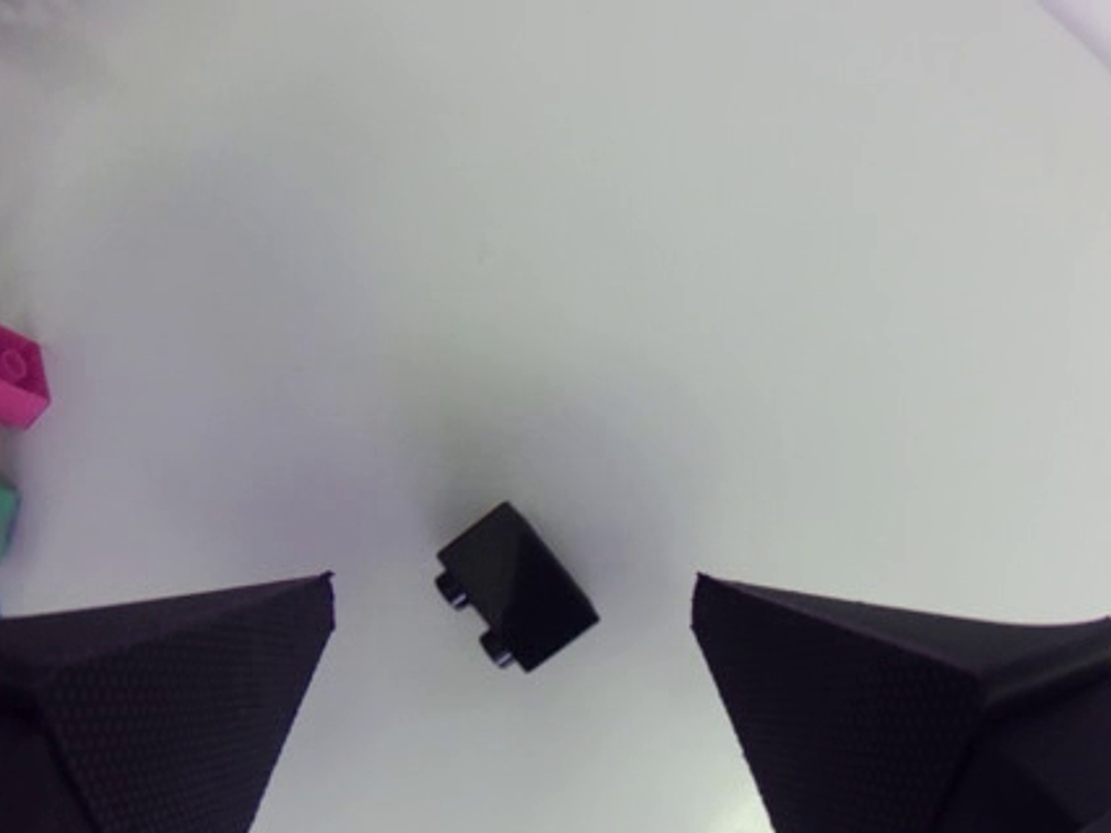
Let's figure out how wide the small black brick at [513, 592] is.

2.0 cm

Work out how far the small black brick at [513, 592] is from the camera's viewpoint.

11.7 cm

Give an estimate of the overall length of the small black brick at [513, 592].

3.1 cm

